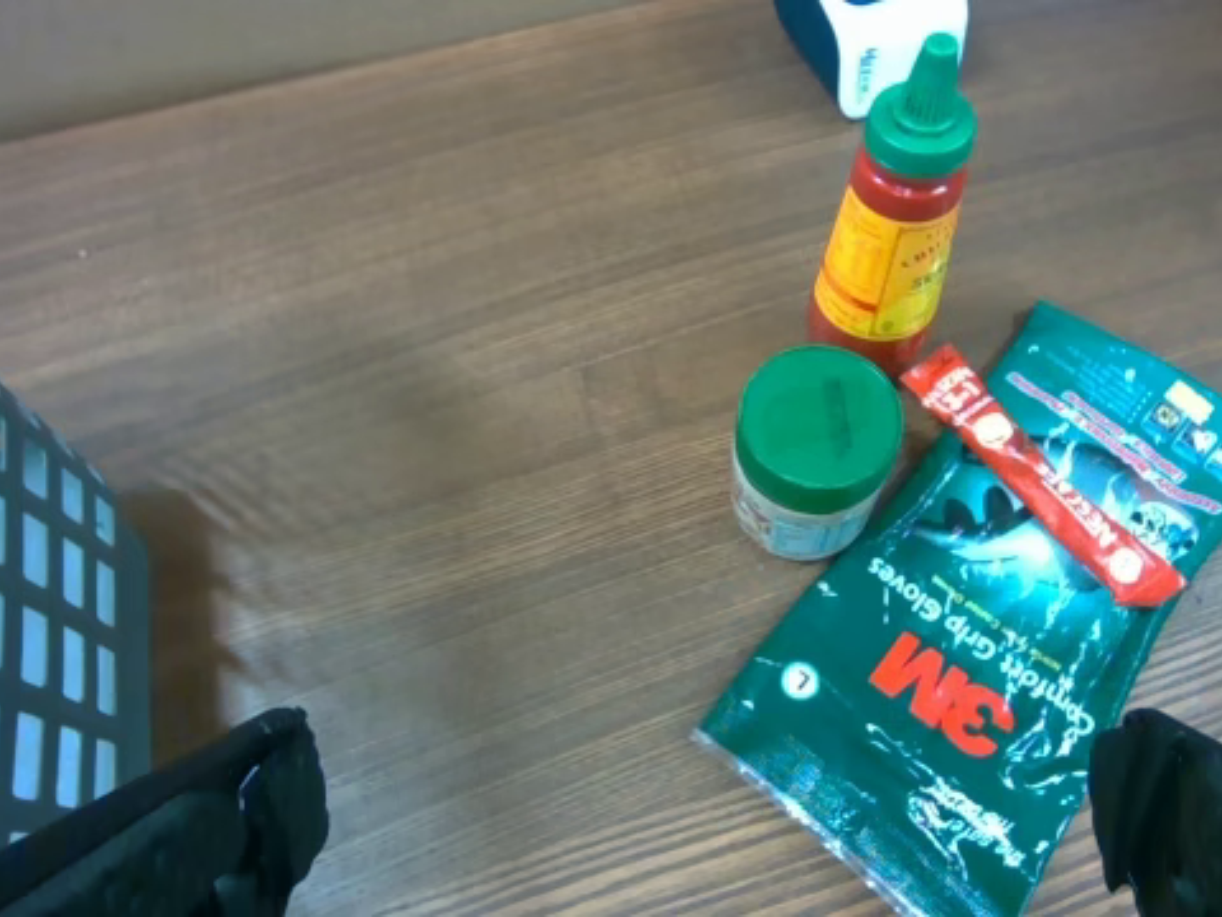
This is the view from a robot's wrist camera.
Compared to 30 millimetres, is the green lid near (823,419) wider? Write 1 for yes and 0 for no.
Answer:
1
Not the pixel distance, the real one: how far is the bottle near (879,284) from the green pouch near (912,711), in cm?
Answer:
18.1
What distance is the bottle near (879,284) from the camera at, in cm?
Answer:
35.7
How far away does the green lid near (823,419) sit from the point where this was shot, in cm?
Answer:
32.7
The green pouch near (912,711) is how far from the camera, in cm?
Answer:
34.2
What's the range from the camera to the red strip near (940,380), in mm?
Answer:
404
